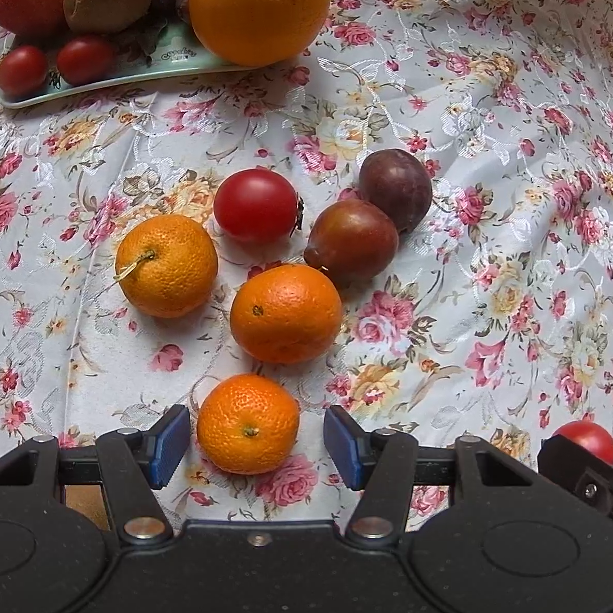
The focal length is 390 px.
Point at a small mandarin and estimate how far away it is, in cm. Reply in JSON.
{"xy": [247, 424], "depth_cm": 13.6}
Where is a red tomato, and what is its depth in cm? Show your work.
Pixel: (255, 206)
Endpoints: (215, 217), (299, 197)
Span in the image = sqrt((299 - 215)^2 + (217 - 197)^2) = 86 px
Real span: about 3.6 cm
Distance from the camera = focal length * real span / span in the image = 390 * 3.6 / 86 = 16.3 cm
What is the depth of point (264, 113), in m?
0.177
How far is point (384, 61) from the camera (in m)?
0.186
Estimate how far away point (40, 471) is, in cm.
7.3
